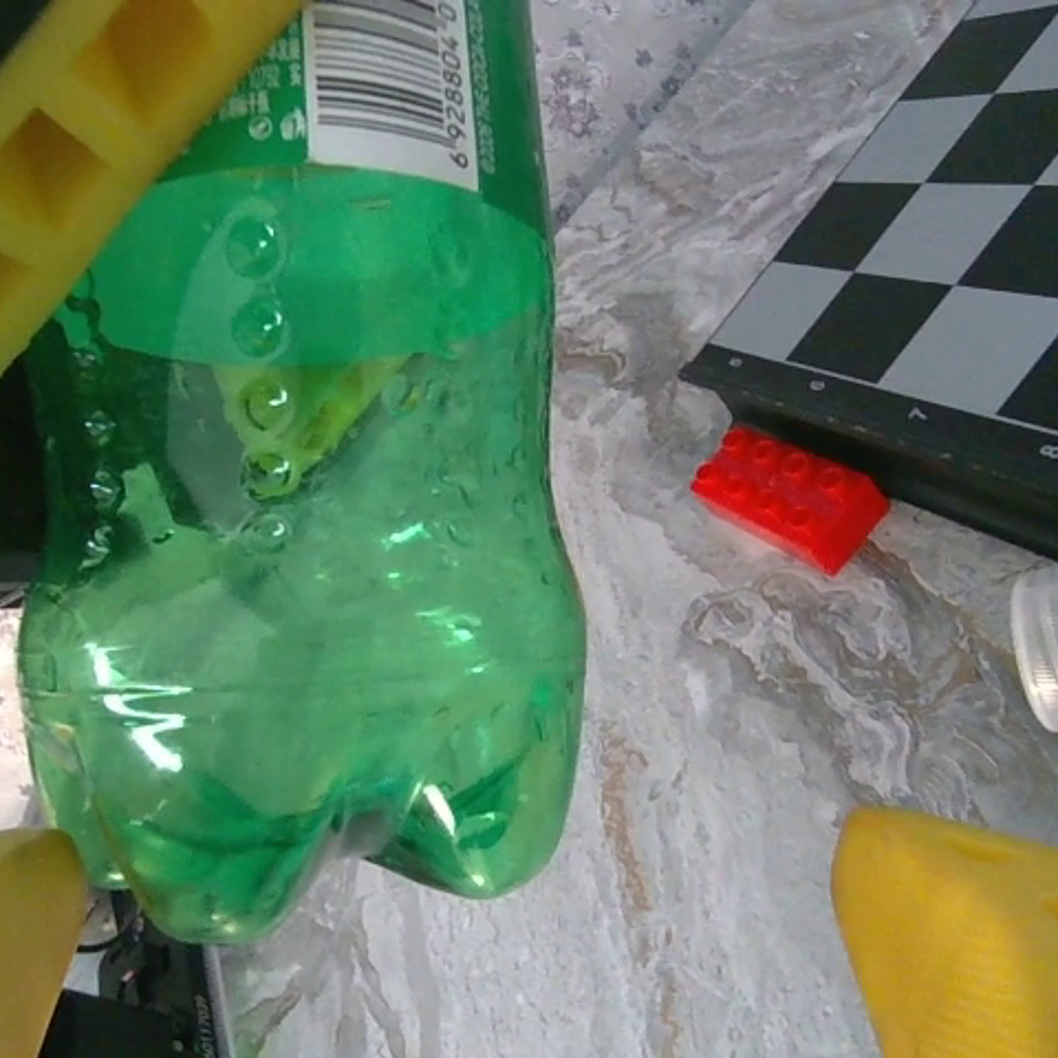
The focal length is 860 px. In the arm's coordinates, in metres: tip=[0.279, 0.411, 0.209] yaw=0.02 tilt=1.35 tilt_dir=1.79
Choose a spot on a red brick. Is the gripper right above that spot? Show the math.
Red brick: pixel (790, 499)
Where the gripper would land: (455, 855)
Gap right in the picture ≈ 0.020 m
Gap up in the picture ≈ 0.180 m
Picture right, in the arm's axes = (cos(yaw), sin(yaw)) = (cos(0.02), sin(0.02)) = (1.000, 0.020)
Picture up, in the arm's axes = (-sin(yaw), cos(yaw)) = (-0.020, 1.000)
Move = gap right × picture right + gap up × picture up = 0.020 × (1.000, 0.020) + 0.180 × (-0.020, 1.000) = (0.016, 0.180) m
New position = tip + move = (0.279, 0.411) + (0.016, 0.180) = (0.295, 0.591) m
Distance to move = √(0.016² + 0.180²) = 0.181 m
Lined up (within 0.02 m)? 0.181 ≥ 0.02, so no
